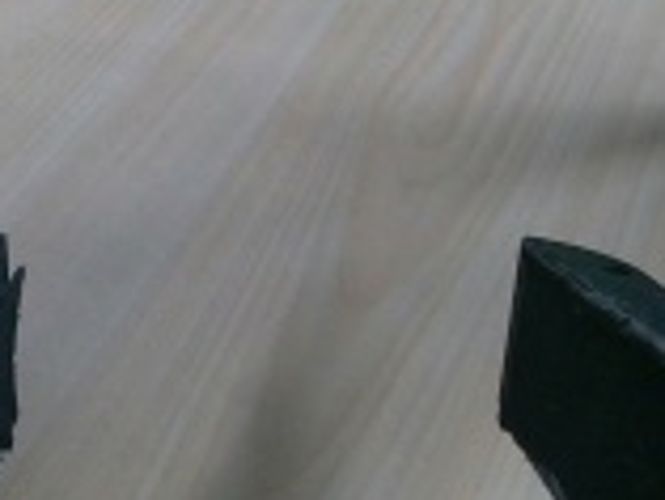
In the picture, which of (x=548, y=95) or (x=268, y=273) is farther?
(x=548, y=95)

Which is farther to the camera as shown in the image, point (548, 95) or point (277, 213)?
point (548, 95)

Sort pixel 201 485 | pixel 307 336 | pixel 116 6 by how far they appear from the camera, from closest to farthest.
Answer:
pixel 201 485, pixel 307 336, pixel 116 6

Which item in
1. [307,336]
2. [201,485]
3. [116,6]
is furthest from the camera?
[116,6]

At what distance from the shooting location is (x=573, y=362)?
96mm

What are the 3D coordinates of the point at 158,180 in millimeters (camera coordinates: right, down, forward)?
(-37, -15, 194)

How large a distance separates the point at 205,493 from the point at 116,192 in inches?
2.64

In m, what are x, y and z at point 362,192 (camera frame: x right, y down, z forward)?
(0.006, -0.013, 0.205)

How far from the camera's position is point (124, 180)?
19.2 cm

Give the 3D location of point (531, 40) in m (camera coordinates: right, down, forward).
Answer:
(0.051, -0.055, 0.251)

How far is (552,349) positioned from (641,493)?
1.9 centimetres

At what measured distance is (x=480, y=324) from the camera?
0.629 feet

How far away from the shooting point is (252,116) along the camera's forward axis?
211 millimetres

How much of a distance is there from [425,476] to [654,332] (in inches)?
3.55

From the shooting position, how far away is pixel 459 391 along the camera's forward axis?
0.594 ft

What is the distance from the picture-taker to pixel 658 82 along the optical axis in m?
0.252

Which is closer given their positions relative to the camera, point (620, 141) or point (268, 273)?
point (268, 273)

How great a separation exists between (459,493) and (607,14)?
0.503ft

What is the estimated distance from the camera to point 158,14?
0.224m

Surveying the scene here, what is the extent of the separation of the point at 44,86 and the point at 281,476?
0.338 feet

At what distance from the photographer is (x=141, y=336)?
17.1 centimetres

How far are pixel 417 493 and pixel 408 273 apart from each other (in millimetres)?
48

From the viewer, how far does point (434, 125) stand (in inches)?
8.79
